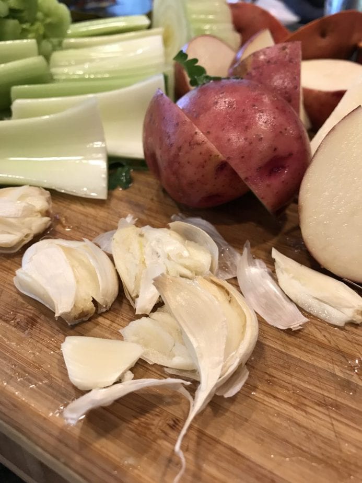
In this image, the depth of the red potato @ (253, 135) is roughly 8.1 in.
The distance between the lens and the garlic husk @ (210, 335) is 6.7 in.
